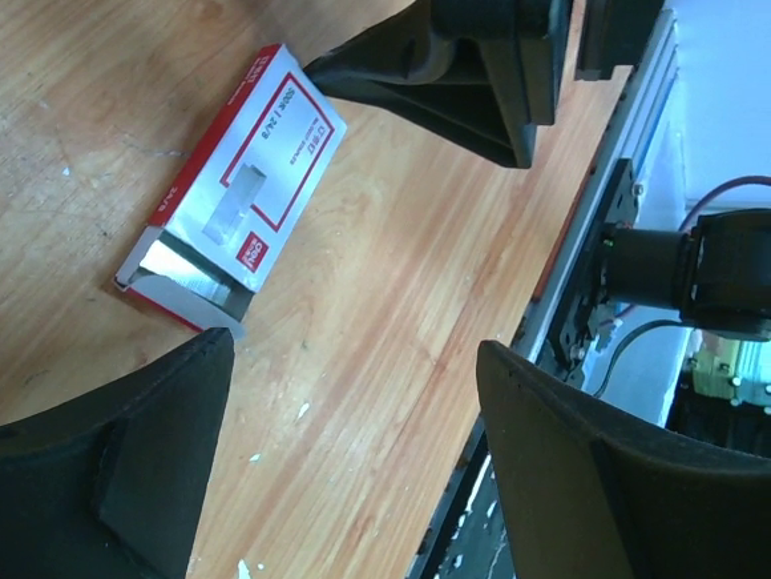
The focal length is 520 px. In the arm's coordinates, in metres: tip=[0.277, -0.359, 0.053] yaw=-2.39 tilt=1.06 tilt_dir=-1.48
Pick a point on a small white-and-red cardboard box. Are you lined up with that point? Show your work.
Small white-and-red cardboard box: at (205, 253)
Going straight down, the gripper lands at: (255, 320)
Gap right in the image ≈ -0.028 m
Gap up in the image ≈ 0.026 m
Image right, in the arm's axes = (cos(yaw), sin(yaw)) = (cos(-2.39), sin(-2.39)) = (-0.731, -0.683)
Image up, in the arm's axes = (-sin(yaw), cos(yaw)) = (0.683, -0.731)
Move = gap right × image right + gap up × image up = -0.028 × (-0.731, -0.683) + 0.026 × (0.683, -0.731) = (0.038, 0.000) m
New position = tip + move = (0.277, -0.359) + (0.038, 0.000) = (0.315, -0.359) m
Length of the move = √(0.038² + 0.000²) = 0.038 m
Lined up (within 0.02 m)? 0.038 ≥ 0.02, so no
